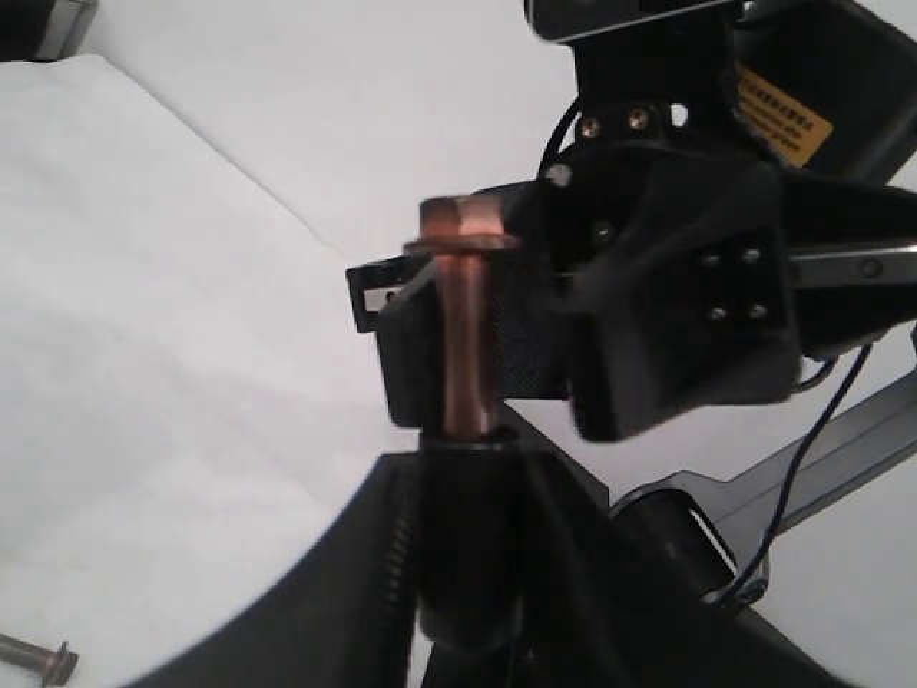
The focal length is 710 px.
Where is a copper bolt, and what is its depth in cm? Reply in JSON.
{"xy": [462, 330], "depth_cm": 10.8}
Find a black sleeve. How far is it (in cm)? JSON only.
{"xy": [466, 574], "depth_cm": 10.4}
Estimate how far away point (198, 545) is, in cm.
41.8
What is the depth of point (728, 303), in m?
0.150
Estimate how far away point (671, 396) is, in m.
0.149
